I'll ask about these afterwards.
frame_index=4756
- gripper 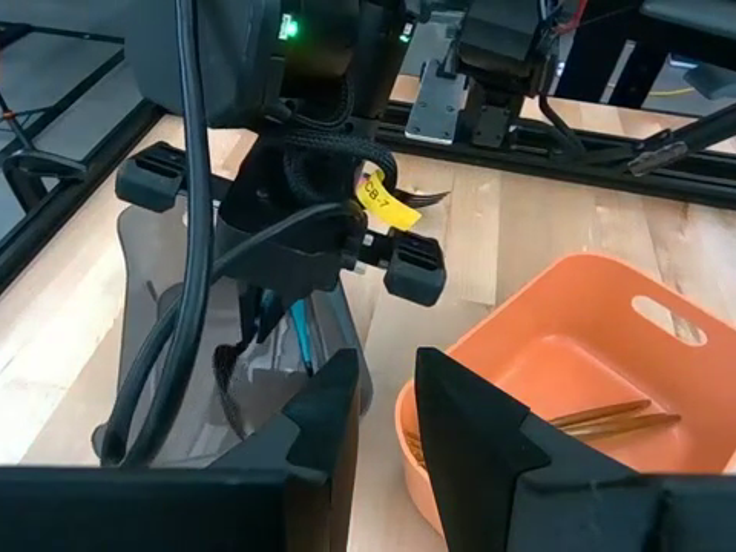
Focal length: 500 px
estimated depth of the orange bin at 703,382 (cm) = 32.2
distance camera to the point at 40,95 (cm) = 216.1
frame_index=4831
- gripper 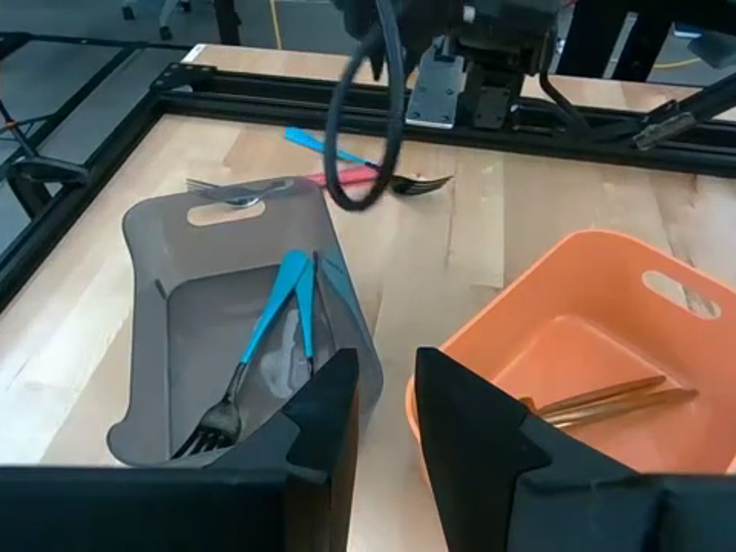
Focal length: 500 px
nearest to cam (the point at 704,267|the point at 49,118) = point at 704,267
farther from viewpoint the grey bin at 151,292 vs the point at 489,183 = point at 489,183
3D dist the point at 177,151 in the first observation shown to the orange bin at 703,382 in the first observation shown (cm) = 34.7
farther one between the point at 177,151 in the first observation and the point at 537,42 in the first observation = point at 537,42 in the first observation
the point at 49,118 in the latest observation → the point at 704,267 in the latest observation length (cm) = 244.1
